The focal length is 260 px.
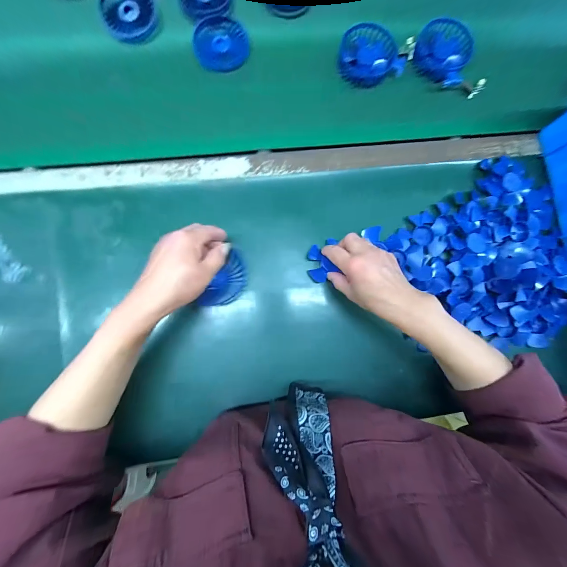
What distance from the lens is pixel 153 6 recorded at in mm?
415

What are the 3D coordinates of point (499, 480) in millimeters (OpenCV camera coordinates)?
(167, 152, 204)

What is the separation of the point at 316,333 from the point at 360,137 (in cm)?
40.3

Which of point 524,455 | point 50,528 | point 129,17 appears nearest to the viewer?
point 50,528

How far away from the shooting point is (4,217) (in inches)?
14.58

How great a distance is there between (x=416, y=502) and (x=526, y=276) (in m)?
0.356

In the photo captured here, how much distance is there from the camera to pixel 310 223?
1.438 feet

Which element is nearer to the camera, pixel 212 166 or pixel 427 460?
pixel 427 460

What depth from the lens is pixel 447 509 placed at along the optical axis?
199 millimetres

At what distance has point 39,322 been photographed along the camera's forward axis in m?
0.509

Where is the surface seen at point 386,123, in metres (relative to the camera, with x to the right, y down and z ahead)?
(0.201, -0.313, 0.519)

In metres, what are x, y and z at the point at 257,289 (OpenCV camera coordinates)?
(-0.043, 0.010, 0.441)

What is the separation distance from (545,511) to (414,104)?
0.580m

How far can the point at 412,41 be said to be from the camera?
0.446 meters

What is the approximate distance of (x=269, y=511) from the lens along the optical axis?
219mm

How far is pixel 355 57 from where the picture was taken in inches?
17.06

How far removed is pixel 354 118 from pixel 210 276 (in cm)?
43.8

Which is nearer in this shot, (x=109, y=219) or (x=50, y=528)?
(x=50, y=528)

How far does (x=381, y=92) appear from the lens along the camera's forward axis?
1.585 ft

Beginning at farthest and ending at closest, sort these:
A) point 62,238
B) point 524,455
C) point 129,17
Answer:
point 129,17 > point 62,238 > point 524,455

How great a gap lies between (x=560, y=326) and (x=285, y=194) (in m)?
0.488

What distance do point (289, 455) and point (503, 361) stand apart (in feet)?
0.881
